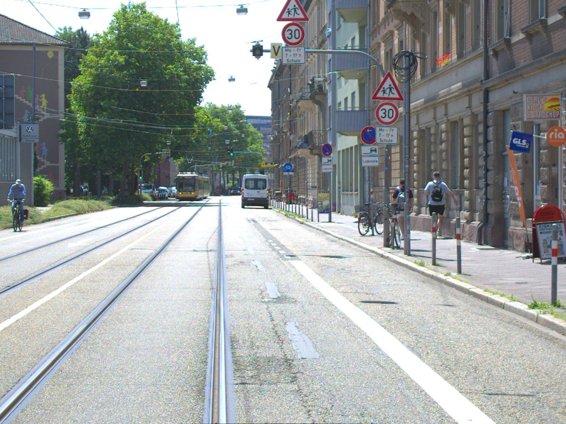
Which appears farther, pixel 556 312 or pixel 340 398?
pixel 556 312

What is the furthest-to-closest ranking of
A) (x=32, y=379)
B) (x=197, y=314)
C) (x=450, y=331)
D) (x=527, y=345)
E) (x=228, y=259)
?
(x=228, y=259), (x=197, y=314), (x=450, y=331), (x=527, y=345), (x=32, y=379)

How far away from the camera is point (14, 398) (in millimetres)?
8515

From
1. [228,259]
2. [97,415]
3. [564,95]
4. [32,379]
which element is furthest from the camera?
[228,259]

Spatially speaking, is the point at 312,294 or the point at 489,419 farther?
the point at 312,294

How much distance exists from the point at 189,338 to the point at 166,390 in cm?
300

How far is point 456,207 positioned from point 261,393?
90.0ft

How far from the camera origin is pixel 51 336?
12037mm

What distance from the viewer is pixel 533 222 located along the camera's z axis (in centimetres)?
2687

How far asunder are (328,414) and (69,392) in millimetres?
2063

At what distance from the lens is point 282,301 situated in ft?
52.2

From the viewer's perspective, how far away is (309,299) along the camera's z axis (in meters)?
16.2

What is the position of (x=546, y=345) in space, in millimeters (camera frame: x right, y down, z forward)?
(2648, 1334, 12209)

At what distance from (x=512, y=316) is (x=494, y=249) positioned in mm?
13051

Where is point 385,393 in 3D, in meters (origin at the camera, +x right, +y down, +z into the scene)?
(0.74, 1.31, 8.80)

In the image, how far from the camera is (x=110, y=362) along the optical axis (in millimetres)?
10312

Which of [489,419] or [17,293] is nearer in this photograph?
[489,419]

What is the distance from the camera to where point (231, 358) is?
1062 centimetres

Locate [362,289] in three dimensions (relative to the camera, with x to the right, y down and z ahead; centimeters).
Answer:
(120, 117, 1839)

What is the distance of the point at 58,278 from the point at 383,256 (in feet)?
32.5

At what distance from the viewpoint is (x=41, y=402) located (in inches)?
332

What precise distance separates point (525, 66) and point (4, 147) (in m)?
49.3

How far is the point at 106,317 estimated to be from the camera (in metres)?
13.9
